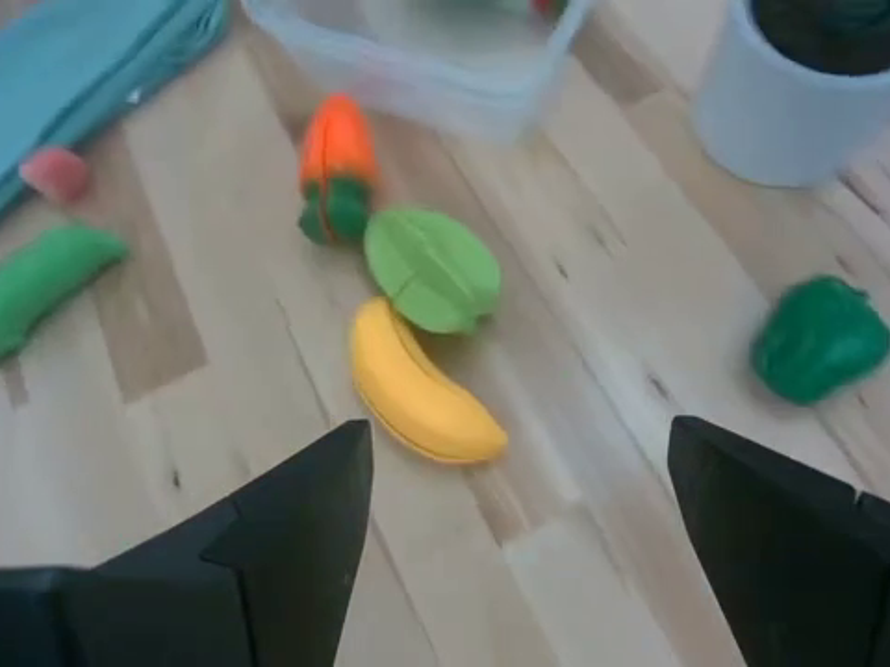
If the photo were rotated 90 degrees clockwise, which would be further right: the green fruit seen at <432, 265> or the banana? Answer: The green fruit.
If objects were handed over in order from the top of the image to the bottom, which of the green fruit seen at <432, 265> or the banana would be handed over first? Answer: The green fruit.
